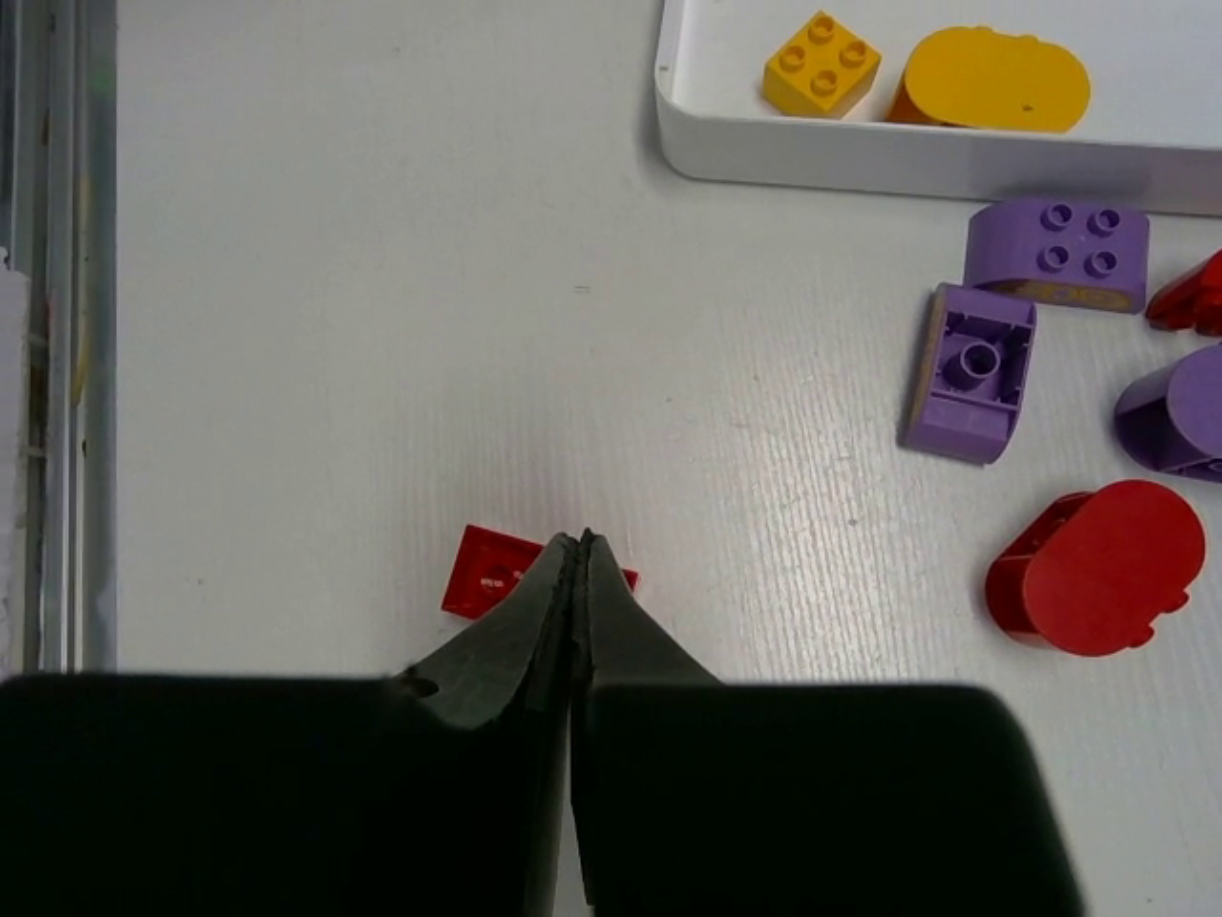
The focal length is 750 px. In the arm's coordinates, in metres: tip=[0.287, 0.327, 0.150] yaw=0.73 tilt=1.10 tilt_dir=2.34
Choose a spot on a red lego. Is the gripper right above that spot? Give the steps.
Red lego: at (1110, 558)
Where the gripper would land: (622, 588)
Offset right in the picture ≈ 0.157 m
Offset up in the picture ≈ 0.007 m
Picture right, in the arm's axes = (cos(yaw), sin(yaw)) = (cos(0.73), sin(0.73)) = (0.745, 0.667)
Picture up, in the arm's axes = (-sin(yaw), cos(yaw)) = (-0.667, 0.745)
Move = offset right × picture right + offset up × picture up = 0.157 × (0.745, 0.667) + 0.007 × (-0.667, 0.745) = (0.112, 0.110) m
New position = tip + move = (0.287, 0.327) + (0.112, 0.110) = (0.399, 0.437) m
Distance to move = √(0.112² + 0.110²) = 0.157 m
Lined up (within 0.02 m)? 0.157 ≥ 0.02, so no
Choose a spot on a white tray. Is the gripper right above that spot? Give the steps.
White tray: at (1142, 151)
Where the gripper would land: (622, 588)
Offset right in the picture ≈ 0.177 m
Offset up in the picture ≈ 0.142 m
Picture right, in the arm's axes = (cos(yaw), sin(yaw)) = (cos(0.73), sin(0.73)) = (0.745, 0.667)
Picture up, in the arm's axes = (-sin(yaw), cos(yaw)) = (-0.667, 0.745)
Move = offset right × picture right + offset up × picture up = 0.177 × (0.745, 0.667) + 0.142 × (-0.667, 0.745) = (0.037, 0.224) m
New position = tip + move = (0.287, 0.327) + (0.037, 0.224) = (0.324, 0.551) m
Distance to move = √(0.037² + 0.224²) = 0.227 m
Lined up (within 0.02 m)? 0.227 ≥ 0.02, so no
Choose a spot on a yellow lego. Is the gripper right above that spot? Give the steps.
Yellow lego: at (821, 75)
Where the gripper would land: (622, 588)
Offset right in the picture ≈ 0.077 m
Offset up in the picture ≈ 0.189 m
Picture right, in the arm's axes = (cos(yaw), sin(yaw)) = (cos(0.73), sin(0.73)) = (0.745, 0.667)
Picture up, in the arm's axes = (-sin(yaw), cos(yaw)) = (-0.667, 0.745)
Move = offset right × picture right + offset up × picture up = 0.077 × (0.745, 0.667) + 0.189 × (-0.667, 0.745) = (-0.069, 0.192) m
New position = tip + move = (0.287, 0.327) + (-0.069, 0.192) = (0.218, 0.519) m
Distance to move = √((-0.069)² + 0.192²) = 0.204 m
Lined up (within 0.02 m)? 0.204 ≥ 0.02, so no
